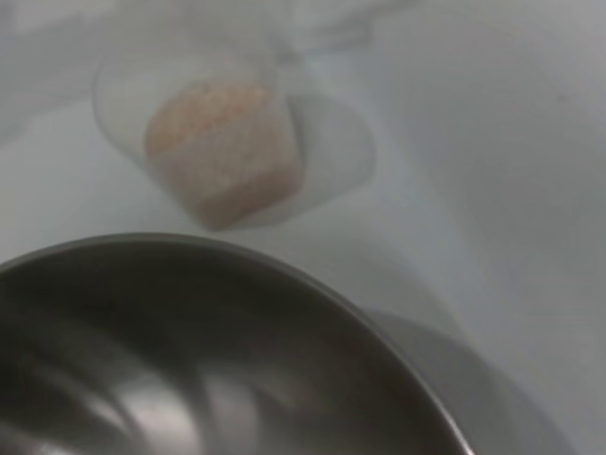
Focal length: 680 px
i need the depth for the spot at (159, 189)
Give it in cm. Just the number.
32
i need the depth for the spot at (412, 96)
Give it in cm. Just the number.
32
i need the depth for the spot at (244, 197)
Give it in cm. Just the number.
29
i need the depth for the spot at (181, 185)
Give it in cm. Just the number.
27
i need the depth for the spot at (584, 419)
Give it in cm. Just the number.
25
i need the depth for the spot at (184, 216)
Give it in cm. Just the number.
32
